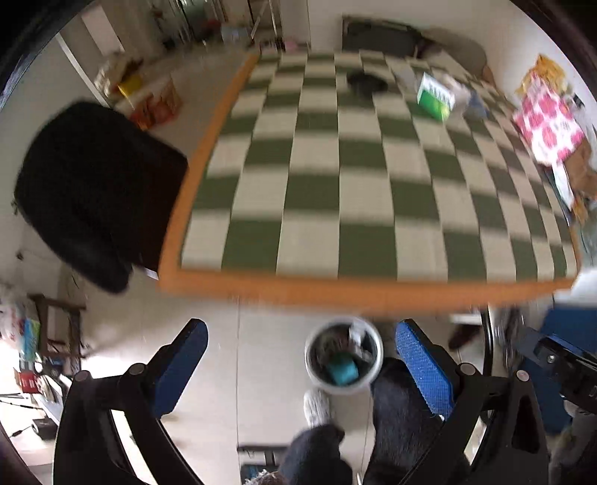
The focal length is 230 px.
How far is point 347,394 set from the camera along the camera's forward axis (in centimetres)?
82.1

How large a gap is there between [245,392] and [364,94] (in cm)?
112.0

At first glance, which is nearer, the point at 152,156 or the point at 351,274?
the point at 351,274

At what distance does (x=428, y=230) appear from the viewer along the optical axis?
0.270 m

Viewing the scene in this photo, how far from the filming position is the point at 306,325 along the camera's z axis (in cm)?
93.7

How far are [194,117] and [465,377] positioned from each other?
2.076m

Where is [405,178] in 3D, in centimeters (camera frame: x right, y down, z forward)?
(15.4, -11.3, 29.8)

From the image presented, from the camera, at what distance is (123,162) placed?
570 mm

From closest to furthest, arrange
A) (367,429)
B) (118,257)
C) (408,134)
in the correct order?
(408,134), (118,257), (367,429)

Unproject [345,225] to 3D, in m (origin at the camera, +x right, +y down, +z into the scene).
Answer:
(0.055, -0.037, 0.281)

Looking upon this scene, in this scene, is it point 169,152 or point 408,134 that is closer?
point 408,134

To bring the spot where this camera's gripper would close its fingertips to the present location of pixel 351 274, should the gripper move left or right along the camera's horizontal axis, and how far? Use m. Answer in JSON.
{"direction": "right", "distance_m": 0.059}

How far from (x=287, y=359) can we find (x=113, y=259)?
79.2cm

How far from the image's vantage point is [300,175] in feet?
1.021

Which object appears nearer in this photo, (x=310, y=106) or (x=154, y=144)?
(x=310, y=106)

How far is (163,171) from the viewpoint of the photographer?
736 mm

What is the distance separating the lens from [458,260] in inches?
9.99

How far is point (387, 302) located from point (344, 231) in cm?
10.1

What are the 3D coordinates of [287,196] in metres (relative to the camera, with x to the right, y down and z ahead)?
(-0.019, -0.078, 0.301)

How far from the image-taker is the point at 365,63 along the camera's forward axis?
1.416 ft

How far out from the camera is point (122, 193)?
1.911 feet

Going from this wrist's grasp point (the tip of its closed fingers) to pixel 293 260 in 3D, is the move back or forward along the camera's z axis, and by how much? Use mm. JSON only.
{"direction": "forward", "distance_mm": 141}

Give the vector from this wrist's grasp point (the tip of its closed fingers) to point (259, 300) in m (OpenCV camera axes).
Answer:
(-0.048, 0.018, 0.129)

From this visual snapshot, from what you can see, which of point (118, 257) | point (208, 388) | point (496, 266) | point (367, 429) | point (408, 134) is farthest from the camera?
point (208, 388)

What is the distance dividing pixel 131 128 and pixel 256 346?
1025 mm

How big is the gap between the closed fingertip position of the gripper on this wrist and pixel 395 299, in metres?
0.162

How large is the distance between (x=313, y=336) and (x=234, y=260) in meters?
0.485
